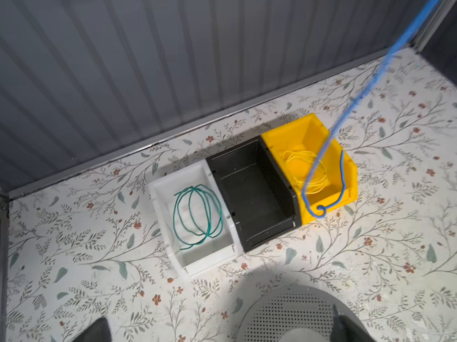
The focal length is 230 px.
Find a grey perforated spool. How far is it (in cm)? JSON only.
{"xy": [288, 318], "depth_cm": 33.3}
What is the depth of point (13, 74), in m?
0.382
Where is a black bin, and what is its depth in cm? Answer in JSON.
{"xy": [259, 195], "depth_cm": 48.2}
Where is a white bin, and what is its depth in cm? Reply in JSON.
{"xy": [219, 249], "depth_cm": 44.5}
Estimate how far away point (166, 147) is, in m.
0.559
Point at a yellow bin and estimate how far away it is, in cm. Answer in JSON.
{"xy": [299, 137], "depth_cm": 50.0}
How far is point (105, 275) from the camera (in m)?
0.449
